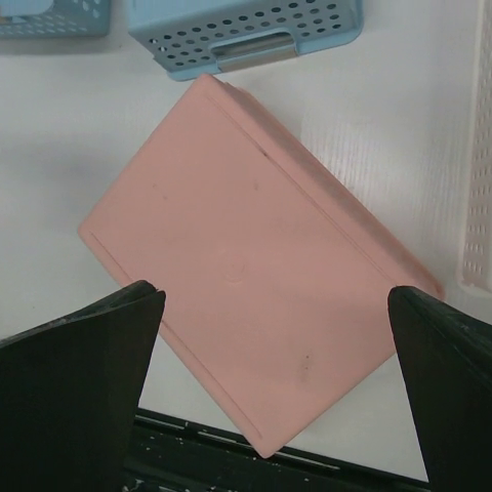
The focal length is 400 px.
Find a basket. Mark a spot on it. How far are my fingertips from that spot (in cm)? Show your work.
Where the fingertips would meet: at (273, 293), depth ≈ 14.9 cm
Basket: at (202, 36), depth ≈ 35.7 cm
Ahead = object depth − fingertip depth = 35.7 − 14.9 = 20.8 cm
Right of the fingertips ≈ -6.7 cm
Down from the fingertips ≈ -20.3 cm
Distance = √(ahead² + right² + down²) = √(20.8² + (-6.7)² + (-20.3)²) = 29.8 cm
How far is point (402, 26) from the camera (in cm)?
36.0
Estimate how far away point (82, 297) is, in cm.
46.8
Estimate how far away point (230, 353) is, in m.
0.33
